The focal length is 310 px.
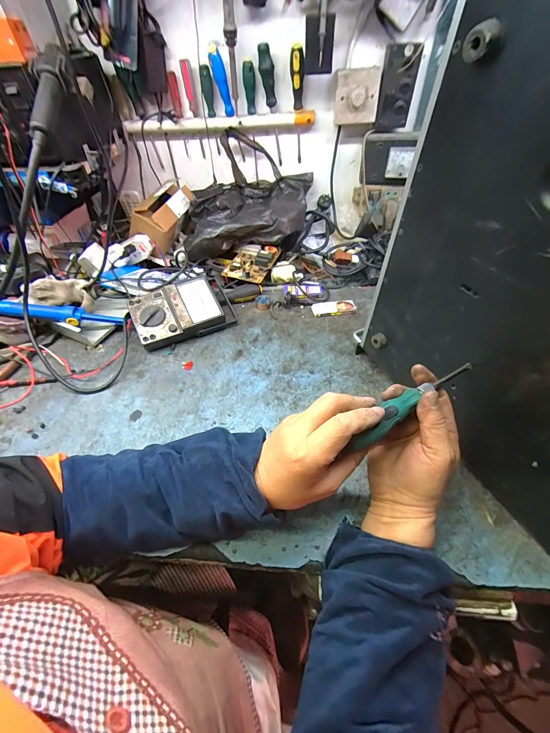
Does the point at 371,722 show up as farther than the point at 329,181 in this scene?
No

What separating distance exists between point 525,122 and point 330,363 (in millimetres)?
393

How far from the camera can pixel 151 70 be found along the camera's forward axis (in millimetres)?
621

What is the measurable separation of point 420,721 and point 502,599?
177 millimetres

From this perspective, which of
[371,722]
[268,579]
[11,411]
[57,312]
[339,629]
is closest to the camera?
[371,722]

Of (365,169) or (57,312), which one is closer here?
(57,312)

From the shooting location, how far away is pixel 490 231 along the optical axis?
11.44 inches

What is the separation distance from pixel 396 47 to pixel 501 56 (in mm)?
495

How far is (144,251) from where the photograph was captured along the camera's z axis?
0.75m

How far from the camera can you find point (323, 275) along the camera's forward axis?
78.4cm

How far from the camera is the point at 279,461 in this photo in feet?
0.93

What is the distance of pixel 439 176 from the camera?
32.6cm

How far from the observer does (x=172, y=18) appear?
1.932 feet

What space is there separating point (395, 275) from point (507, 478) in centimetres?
28.7

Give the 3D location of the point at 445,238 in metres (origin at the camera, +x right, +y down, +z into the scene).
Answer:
(0.183, -0.137, 0.333)

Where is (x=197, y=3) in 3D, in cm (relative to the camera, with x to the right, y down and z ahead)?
(-14.3, -67.1, 57.5)

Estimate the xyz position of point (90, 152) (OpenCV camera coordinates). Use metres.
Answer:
(-0.352, -0.408, 0.594)

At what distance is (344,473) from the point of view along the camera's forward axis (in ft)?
0.97

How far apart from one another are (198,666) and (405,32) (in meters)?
1.03

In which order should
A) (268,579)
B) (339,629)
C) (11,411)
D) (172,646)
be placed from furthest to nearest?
(268,579)
(11,411)
(172,646)
(339,629)

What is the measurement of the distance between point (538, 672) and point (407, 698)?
1.01 m

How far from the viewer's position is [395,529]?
0.31 meters

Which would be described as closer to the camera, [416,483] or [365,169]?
[416,483]
